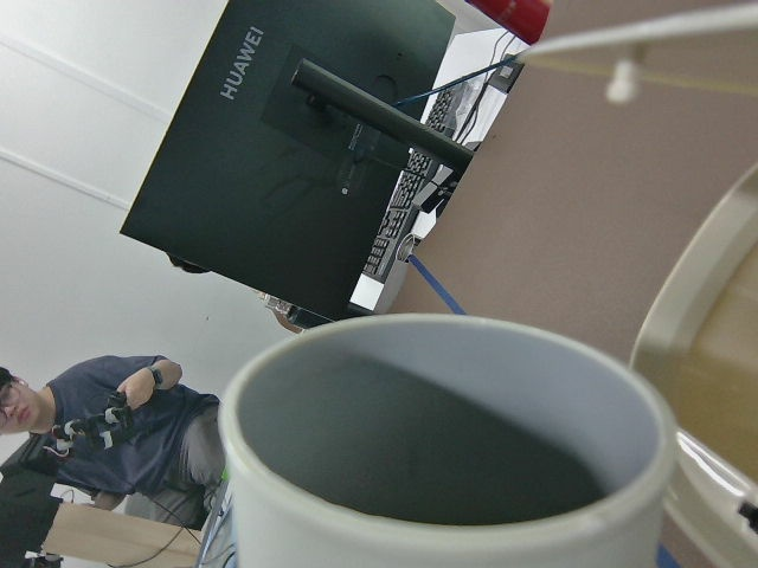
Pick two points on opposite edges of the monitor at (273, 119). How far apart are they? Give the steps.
Real span ≈ 31.2 cm
Opposite edges: (188, 84), (399, 171)
Span in pixels = √((399 - 188)² + (171 - 84)²) = 228 px
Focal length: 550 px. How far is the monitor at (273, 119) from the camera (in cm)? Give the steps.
Depth = focal length × real span / span in pixels = 550 × 31.2 / 228 = 75.3 cm
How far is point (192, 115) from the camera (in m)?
0.695
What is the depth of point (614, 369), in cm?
12.0
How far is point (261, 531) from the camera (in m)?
0.085
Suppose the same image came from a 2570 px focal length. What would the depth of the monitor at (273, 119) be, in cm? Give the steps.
Depth = focal length × real span / span in pixels = 2570 × 31.2 / 228 = 351.7 cm
